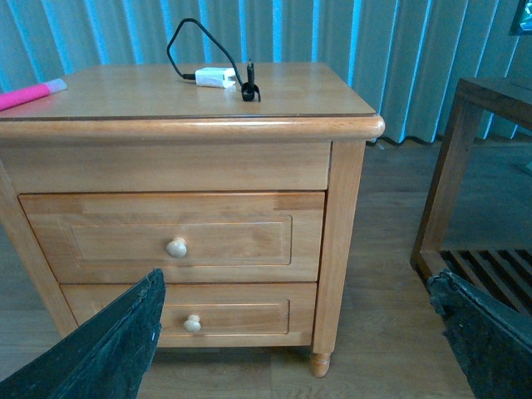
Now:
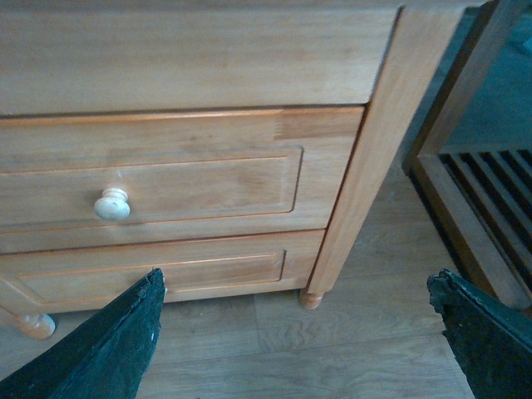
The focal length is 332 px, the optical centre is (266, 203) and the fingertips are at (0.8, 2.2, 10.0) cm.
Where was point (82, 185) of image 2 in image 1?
[162, 234]
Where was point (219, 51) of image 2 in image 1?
[243, 162]
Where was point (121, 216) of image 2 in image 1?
[181, 254]
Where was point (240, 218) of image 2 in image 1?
[255, 266]
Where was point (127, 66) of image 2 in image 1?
[198, 168]
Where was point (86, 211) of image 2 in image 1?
[159, 253]
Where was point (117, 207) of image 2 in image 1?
[180, 247]
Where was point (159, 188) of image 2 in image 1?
[205, 239]
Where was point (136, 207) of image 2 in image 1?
[189, 252]
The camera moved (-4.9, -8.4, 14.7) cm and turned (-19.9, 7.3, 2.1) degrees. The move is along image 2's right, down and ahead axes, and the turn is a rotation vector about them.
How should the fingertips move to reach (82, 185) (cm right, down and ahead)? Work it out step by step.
In image 1: (162, 234)
Lens distortion: small
Without the rotation = (162, 234) rotated by (19.9, -7.3, -2.1) degrees = (108, 120)
Parallax in y = 120 − 185 = -65 px
Pixels from centre = 120 − 203 = -83 px
Depth = (focal length × move down − pixels from centre × move ahead) / parallax = (332 × (-8.4) − (-83) × 14.7) / (-65) = (-2788.8 − (-1220.1)) / (-65) = -1568.7 / (-65) = 24.1 cm
Right of the camera = (x − centre x) × depth / focal length = (82 − 266) × 24.1 / 332 = -13.4 cm
Down from the camera = (y − centre y) × depth / focal length = (185 − 203) × 24.1 / 332 = -1.3 cm
From the fingertips = (right, down, depth) − fingertips = (-13.4, -1.3, 24.1) − (0.8, 2.2, 10.0) = (-14.2, -3.5, 14.1) cm
Would closing now pinch that exact spot? no
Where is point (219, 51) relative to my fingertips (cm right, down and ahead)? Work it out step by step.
In image 1: (243, 162)
Lens distortion: small
Without the rotation = (243, 162) rotated by (19.9, -7.3, -2.1) degrees = (190, 34)
Parallax in x = 190 − 219 = -29 px
Pixels from centre = 190 − 266 = -76 px
Depth = (focal length × move right − pixels from centre × move ahead) / parallax = (332 × (-4.9) − (-76) × 14.7) / (-29) = (-1626.8 − (-1117.2)) / (-29) = -509.6 / (-29) = 17.6 cm
Right of the camera = (x − centre x) × depth / focal length = (219 − 266) × 17.6 / 332 = -2.5 cm
Down from the camera = (y − centre y) × depth / focal length = (51 − 203) × 17.6 / 332 = -8.1 cm
From the fingertips = (right, down, depth) − fingertips = (-2.5, -8.1, 17.6) − (0.8, 2.2, 10.0) = (-3.3, -10.3, 7.6) cm
Would closing now pinch that exact spot? no
